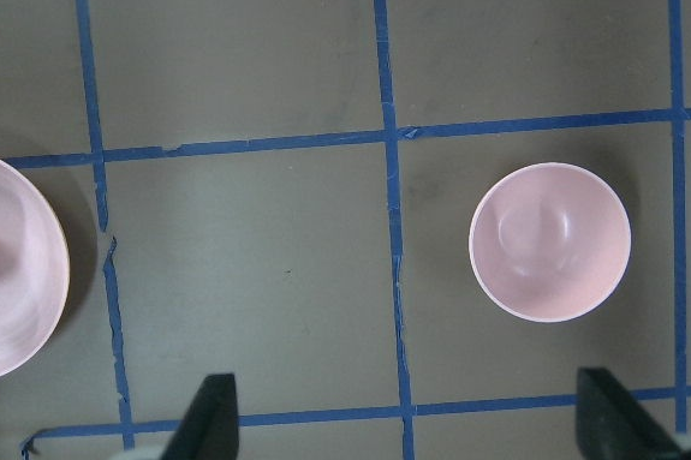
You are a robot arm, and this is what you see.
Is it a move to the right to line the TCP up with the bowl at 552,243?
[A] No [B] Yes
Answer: B
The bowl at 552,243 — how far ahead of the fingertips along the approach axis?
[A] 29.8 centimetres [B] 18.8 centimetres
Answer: A
